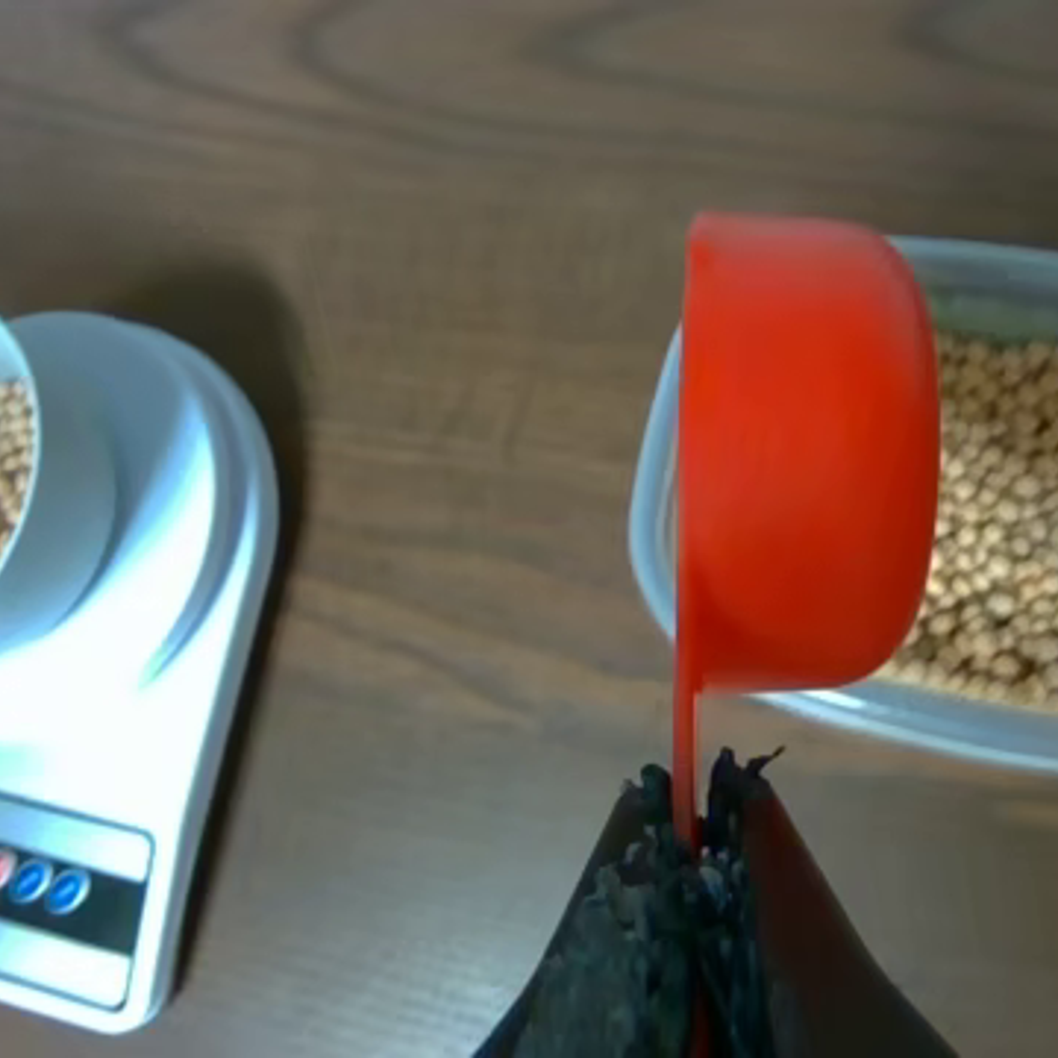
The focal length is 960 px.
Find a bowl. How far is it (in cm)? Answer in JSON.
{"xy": [1015, 295], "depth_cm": 23.5}
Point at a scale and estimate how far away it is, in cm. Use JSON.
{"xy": [4, 780], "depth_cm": 30.3}
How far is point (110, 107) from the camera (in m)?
0.386
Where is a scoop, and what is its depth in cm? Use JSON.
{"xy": [806, 368], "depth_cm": 9.6}
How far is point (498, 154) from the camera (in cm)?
34.8
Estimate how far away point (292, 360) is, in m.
0.343
